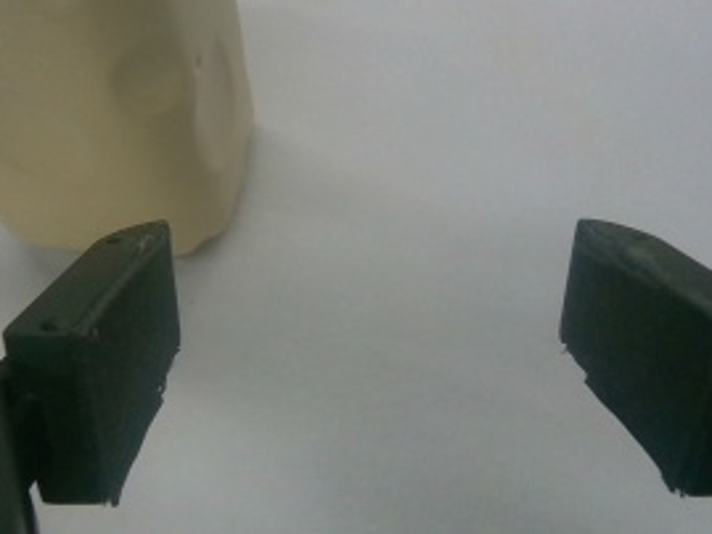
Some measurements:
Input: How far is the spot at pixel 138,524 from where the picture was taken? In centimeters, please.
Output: 15cm.
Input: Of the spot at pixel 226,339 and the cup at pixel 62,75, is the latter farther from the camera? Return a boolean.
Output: False
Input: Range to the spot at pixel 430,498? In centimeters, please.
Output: 16cm.
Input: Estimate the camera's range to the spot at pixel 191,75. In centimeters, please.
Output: 14cm.
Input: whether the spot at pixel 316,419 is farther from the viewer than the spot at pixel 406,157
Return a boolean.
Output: False
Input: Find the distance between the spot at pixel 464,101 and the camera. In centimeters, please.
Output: 24cm.
